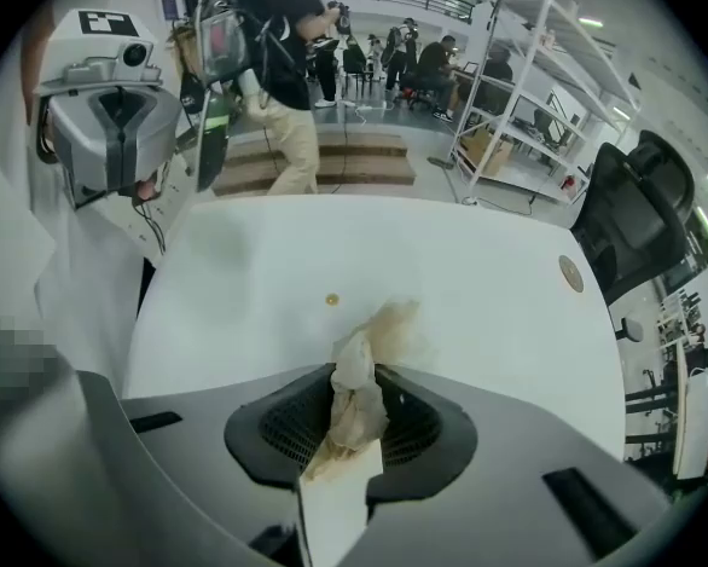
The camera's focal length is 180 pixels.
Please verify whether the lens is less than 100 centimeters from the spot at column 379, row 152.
No
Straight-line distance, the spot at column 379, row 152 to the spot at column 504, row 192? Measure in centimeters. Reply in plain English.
Going straight from the spot at column 379, row 152 to the spot at column 504, row 192 covers 142.8 centimeters.
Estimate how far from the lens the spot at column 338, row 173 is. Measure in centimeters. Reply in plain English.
The camera sees the spot at column 338, row 173 at a depth of 144.6 centimeters.
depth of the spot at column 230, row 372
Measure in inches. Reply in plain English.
The spot at column 230, row 372 has a depth from the camera of 4.3 inches.
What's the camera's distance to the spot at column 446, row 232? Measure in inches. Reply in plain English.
The estimated depth of the spot at column 446, row 232 from the camera is 6.8 inches.
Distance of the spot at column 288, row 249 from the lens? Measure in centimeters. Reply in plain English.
The spot at column 288, row 249 appears at a camera distance of 15.6 centimeters.
